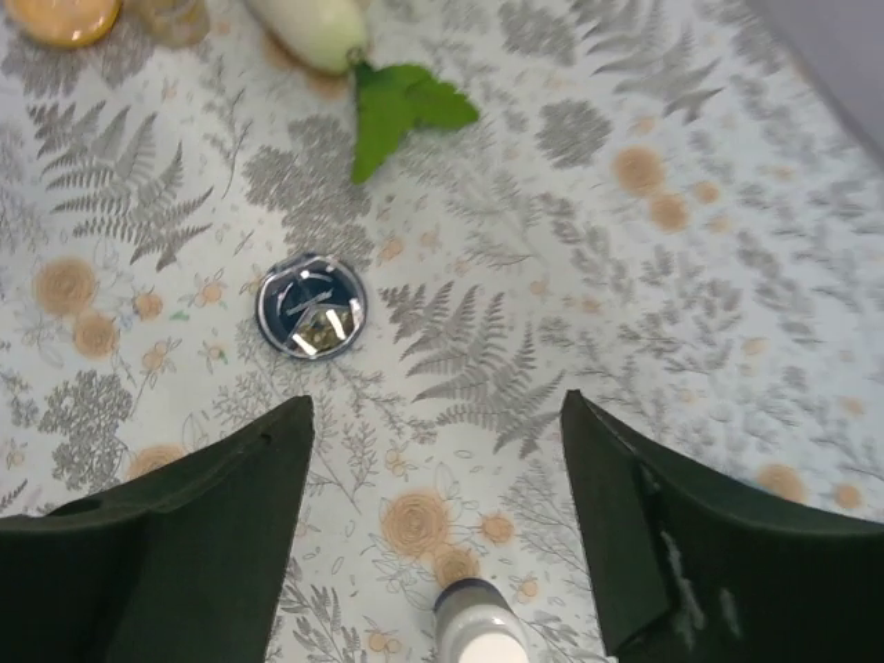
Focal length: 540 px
The small white bottle located at (477, 625) sits 28.9 centimeters from the camera.
The span of the round tin located at (311, 300) from edge to edge is 7.2 centimeters.
The distance between the camera and the round tin located at (311, 300) comes out to 36.4 centimeters.
